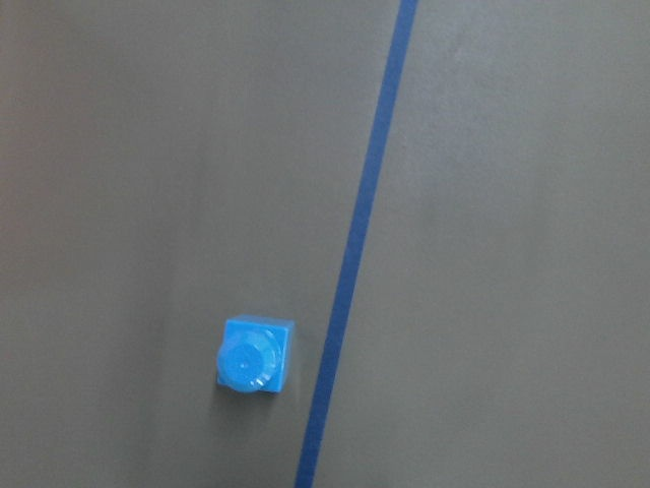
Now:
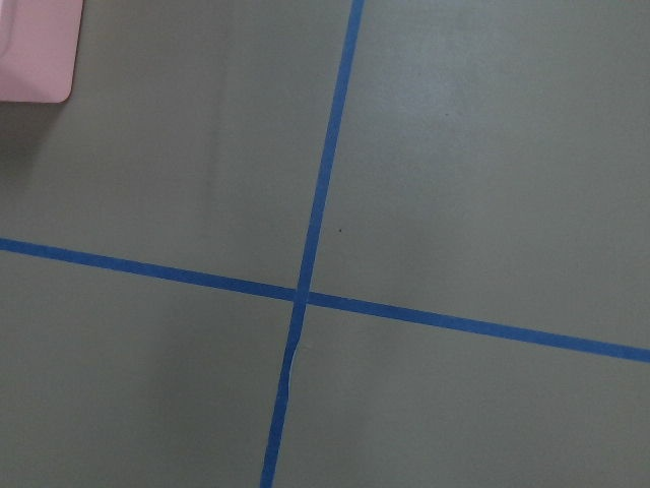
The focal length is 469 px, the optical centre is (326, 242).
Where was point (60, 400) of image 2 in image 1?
out of view
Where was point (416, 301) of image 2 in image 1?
out of view
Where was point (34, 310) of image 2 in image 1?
out of view
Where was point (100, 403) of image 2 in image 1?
out of view
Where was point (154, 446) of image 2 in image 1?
out of view
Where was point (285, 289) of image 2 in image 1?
out of view
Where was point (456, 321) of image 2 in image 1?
out of view
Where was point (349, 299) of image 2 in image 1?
out of view
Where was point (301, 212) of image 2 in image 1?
out of view
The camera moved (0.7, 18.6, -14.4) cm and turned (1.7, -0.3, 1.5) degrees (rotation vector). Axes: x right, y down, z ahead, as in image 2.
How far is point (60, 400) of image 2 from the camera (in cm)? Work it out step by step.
Same point in image 1: out of view, so can't triangulate
Depth by eye ≈ 36.4 cm
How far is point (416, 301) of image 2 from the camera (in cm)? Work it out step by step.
Same point in image 1: out of view, so can't triangulate
Depth by eye ≈ 36.8 cm
